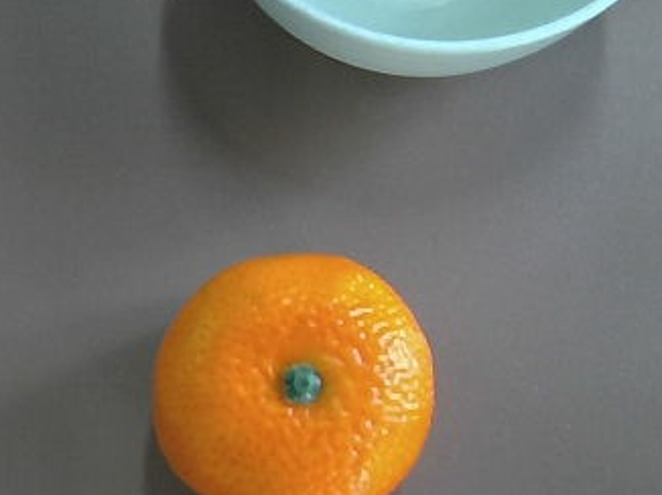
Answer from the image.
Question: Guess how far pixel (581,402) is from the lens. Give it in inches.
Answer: 10.9 in.

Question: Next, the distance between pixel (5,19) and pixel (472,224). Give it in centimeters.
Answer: Roughly 16.0 cm in a straight line.

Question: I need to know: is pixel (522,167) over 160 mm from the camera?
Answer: Yes

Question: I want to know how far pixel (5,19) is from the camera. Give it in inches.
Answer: I'd estimate 11.6 in.

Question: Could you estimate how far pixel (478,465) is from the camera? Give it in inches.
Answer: 10.6 in.

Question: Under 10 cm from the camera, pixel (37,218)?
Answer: No

